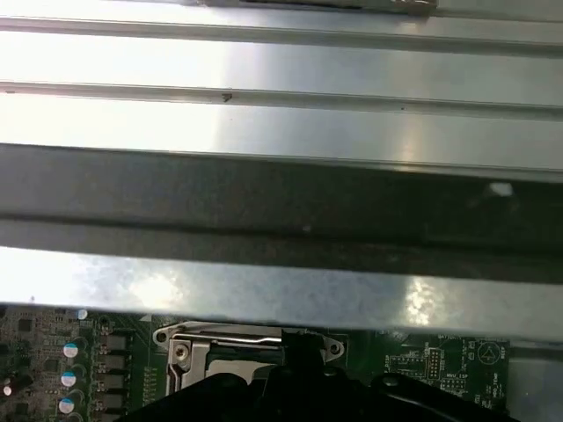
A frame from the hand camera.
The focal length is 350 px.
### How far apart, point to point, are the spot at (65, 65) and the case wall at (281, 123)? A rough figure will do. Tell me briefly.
About 14 centimetres apart.

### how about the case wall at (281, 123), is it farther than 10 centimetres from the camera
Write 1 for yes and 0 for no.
1

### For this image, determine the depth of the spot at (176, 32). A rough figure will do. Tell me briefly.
Somewhere near 22 centimetres.

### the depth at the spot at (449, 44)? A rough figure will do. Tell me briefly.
Roughly 22 centimetres from the viewpoint.

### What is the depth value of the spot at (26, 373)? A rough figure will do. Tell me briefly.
Looks like 19 centimetres.

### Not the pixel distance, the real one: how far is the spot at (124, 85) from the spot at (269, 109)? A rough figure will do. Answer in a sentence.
The distance is about 9 centimetres.

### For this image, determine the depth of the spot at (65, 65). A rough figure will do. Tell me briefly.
Close to 22 centimetres.

